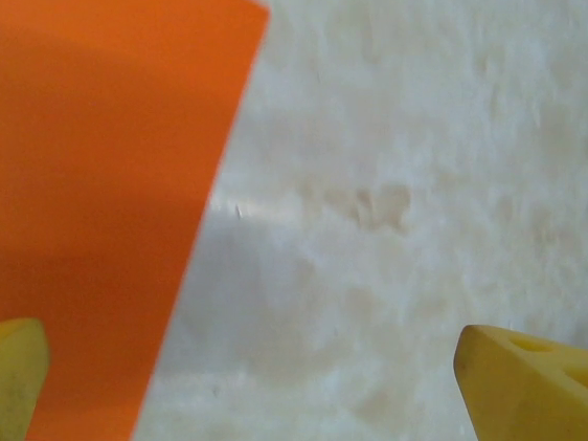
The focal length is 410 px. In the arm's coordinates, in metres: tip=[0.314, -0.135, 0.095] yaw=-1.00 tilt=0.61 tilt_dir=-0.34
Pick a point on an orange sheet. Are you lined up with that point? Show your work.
Orange sheet: pixel (86, 61)
Spot straight below the gripper: (151, 259)
Error right in the picture ≈ -0.022 m
Error up in the picture ≈ 0.076 m
Picture right, in the arm's axes = (cos(yaw), sin(yaw)) = (cos(-1.00), sin(-1.00)) = (0.540, -0.841)
Picture up, in the arm's axes = (-sin(yaw), cos(yaw)) = (0.841, 0.540)
Move = error right · picture right + error up · picture up = -0.022 · (0.540, -0.841) + 0.076 · (0.841, 0.540) = (0.052, 0.060) m
Goal = tip + move = (0.314, -0.135) + (0.052, 0.060) = (0.366, -0.075) m
Length of the move = √(0.052² + 0.060²) = 0.079 m
Lined up (within 0.02 m)? 0.079 ≥ 0.02, so no
